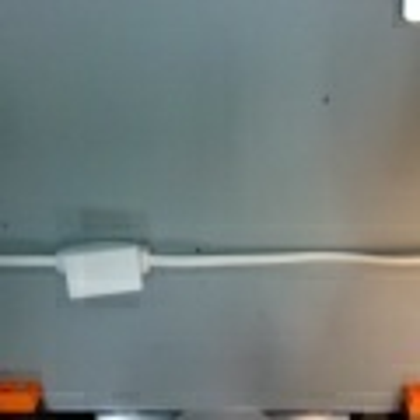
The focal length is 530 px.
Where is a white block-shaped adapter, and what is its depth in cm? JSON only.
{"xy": [99, 271], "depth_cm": 32.5}
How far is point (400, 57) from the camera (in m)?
0.306
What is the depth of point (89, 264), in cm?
32.4
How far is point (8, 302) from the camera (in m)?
0.362
